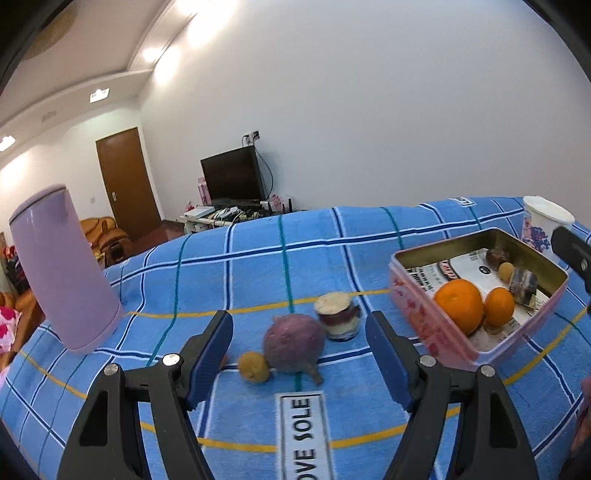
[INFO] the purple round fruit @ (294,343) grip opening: 47mm
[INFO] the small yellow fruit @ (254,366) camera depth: 163mm
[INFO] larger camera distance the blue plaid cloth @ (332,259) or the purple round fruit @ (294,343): The blue plaid cloth
